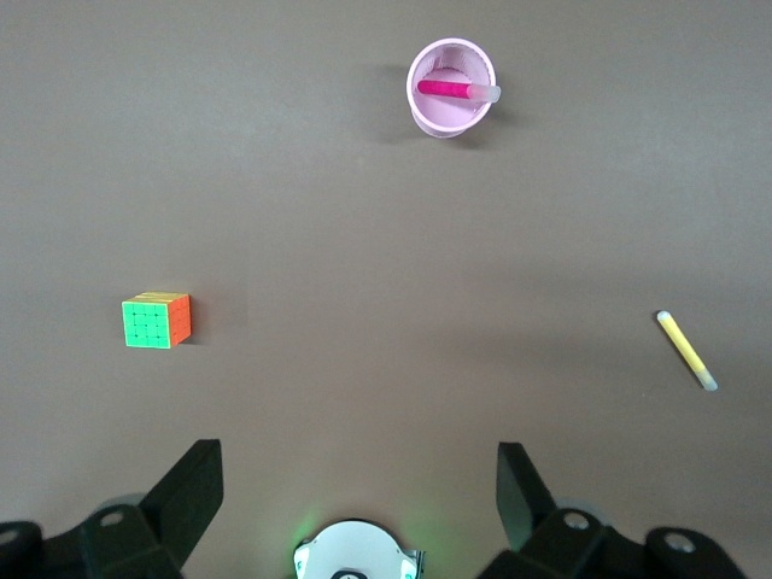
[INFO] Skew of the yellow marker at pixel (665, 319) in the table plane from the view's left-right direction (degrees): 52
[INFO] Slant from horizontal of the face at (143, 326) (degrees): 2
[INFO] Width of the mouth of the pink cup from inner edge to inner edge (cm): 8.3
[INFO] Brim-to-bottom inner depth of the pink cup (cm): 9.3
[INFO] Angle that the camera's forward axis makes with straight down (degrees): 13
